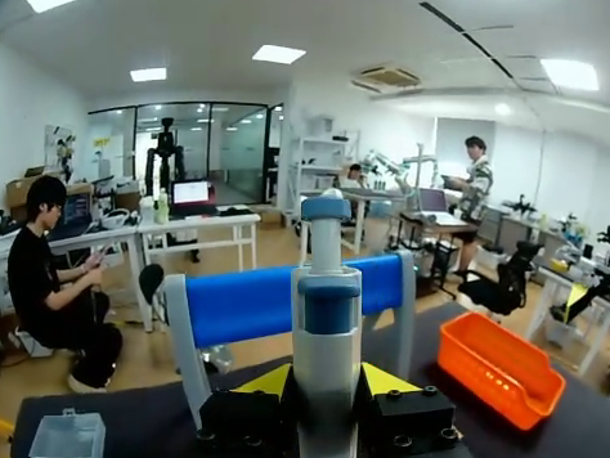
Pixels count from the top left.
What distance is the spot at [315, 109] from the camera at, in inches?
183.4
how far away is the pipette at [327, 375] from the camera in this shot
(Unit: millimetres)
76
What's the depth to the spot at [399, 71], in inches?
129.7
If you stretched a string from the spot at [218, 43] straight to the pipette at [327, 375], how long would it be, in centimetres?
372.9
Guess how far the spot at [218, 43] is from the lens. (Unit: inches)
106.6
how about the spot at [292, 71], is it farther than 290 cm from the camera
Yes
